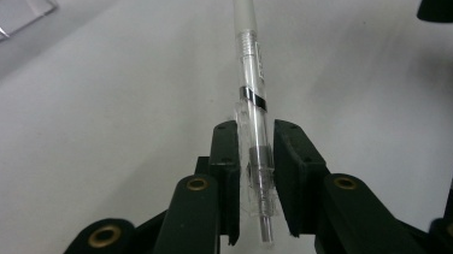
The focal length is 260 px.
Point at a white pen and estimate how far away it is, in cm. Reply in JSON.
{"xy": [252, 107], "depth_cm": 9.2}
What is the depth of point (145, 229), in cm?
6.4
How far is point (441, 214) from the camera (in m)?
0.154
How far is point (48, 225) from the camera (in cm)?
12.4
